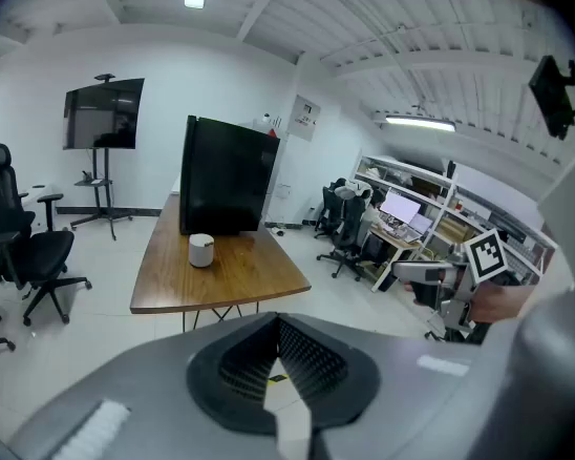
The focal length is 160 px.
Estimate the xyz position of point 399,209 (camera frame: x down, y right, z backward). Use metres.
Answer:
(-0.327, 1.733, -2.218)

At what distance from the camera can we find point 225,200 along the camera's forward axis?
2.123 feet

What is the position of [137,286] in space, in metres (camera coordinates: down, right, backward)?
(0.158, -0.421, -0.320)

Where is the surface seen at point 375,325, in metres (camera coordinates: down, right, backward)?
(0.985, 0.945, -1.419)

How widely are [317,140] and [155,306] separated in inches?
113.67

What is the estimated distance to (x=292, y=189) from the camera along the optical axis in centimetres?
267.5

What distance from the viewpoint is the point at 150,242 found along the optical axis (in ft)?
1.62

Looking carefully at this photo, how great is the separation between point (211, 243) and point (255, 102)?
86.97 inches

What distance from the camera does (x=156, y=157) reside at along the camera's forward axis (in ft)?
5.09

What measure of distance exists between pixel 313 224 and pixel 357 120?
232.5cm

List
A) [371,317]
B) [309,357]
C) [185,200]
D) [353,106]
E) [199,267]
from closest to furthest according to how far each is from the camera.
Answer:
1. [309,357]
2. [199,267]
3. [185,200]
4. [371,317]
5. [353,106]

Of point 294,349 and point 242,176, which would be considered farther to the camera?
point 242,176

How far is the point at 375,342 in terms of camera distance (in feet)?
0.21

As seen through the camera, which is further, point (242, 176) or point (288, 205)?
point (288, 205)

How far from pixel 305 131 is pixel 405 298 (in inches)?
117.03

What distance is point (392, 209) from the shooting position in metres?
2.29

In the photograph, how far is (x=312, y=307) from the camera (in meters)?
1.43

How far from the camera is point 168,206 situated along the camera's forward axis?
80.7 centimetres

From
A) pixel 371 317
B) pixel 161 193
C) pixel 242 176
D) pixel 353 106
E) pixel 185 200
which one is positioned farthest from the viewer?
pixel 353 106

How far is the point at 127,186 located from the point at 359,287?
3401 mm

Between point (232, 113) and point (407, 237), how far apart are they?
8.989ft

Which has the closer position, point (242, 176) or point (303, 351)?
point (303, 351)

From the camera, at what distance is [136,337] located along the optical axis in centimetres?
61.2
